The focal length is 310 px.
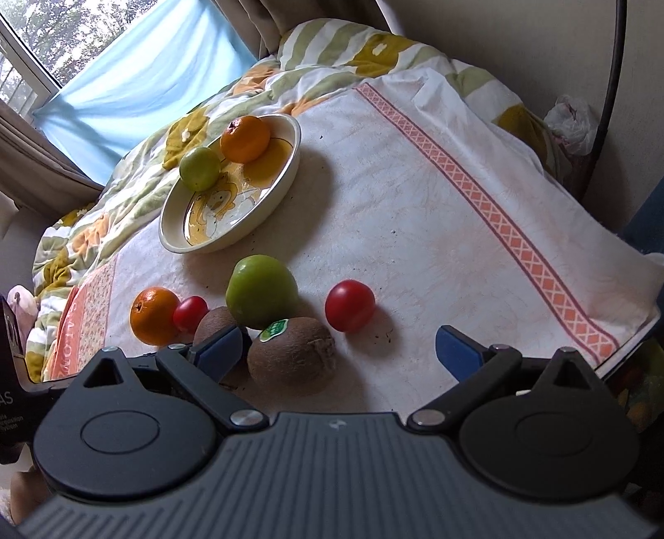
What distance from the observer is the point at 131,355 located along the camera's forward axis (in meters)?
0.283

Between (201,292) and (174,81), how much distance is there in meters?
1.458

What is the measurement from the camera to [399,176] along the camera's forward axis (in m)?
0.253

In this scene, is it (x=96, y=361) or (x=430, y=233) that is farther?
(x=430, y=233)

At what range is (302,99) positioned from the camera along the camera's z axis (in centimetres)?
74.0

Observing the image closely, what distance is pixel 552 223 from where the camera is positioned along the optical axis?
14.6cm

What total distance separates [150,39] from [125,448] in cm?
166.7

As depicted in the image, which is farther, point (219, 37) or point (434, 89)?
point (219, 37)

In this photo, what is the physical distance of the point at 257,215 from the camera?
25.9 centimetres

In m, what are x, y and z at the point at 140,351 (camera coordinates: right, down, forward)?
(-0.216, 0.107, 0.281)

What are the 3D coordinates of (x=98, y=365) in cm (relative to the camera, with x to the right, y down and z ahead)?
(-6.9, 3.2, 6.7)

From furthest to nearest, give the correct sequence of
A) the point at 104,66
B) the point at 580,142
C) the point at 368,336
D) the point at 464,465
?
the point at 104,66, the point at 580,142, the point at 368,336, the point at 464,465

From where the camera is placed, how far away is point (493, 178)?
209 millimetres

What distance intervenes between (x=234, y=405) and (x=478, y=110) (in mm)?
580

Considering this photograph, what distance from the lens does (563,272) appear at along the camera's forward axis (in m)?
0.153

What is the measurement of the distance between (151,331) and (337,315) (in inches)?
7.18

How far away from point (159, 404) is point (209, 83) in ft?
5.338

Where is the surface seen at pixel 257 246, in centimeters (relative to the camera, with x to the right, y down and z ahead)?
(-7.2, -0.8, 28.1)

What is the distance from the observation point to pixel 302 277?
24.1cm

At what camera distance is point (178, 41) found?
1.075 metres

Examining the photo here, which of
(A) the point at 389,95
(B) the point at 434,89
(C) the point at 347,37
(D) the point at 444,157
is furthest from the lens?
(C) the point at 347,37

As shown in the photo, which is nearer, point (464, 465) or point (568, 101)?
point (464, 465)

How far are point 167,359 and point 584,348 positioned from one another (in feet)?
0.640
